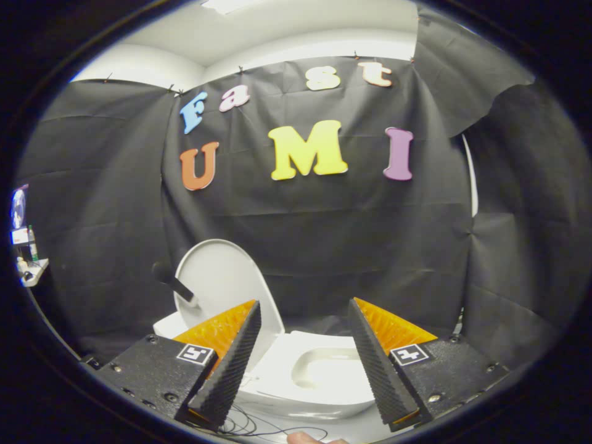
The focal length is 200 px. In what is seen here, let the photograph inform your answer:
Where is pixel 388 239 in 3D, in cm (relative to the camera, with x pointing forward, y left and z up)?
(94.3, -47.7, -10.3)

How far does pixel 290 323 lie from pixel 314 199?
927 millimetres

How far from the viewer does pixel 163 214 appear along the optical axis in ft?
3.970

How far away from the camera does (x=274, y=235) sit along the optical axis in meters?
1.111

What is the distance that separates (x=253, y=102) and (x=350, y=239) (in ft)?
3.732

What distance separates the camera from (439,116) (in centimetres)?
67.0

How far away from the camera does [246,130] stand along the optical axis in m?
1.069

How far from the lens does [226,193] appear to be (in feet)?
3.836

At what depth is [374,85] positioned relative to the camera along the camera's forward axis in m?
0.809

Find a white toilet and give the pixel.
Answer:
(316, 383)

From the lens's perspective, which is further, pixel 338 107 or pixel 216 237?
pixel 216 237

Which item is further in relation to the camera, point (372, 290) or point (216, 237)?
point (216, 237)

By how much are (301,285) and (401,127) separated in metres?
1.155

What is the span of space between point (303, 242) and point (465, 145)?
1052mm

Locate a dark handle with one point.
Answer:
(174,282)

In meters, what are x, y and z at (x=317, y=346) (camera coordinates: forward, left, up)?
(0.530, -0.065, -0.475)

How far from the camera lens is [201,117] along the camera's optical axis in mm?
1138

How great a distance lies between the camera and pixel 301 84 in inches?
37.02

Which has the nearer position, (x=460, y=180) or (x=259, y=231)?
(x=460, y=180)
